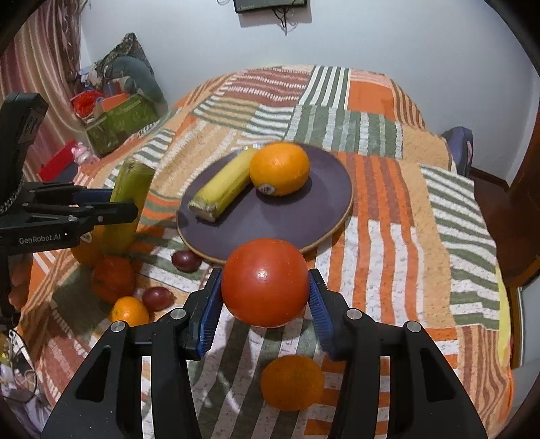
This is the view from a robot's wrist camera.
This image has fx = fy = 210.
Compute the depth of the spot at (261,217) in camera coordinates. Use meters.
about 0.204 m
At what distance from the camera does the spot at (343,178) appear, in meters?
about 0.201 m
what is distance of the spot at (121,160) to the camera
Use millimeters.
about 327 mm
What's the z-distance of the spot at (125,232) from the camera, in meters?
about 0.170 m
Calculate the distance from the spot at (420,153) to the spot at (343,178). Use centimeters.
about 23.9 cm
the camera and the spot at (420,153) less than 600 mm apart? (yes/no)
yes
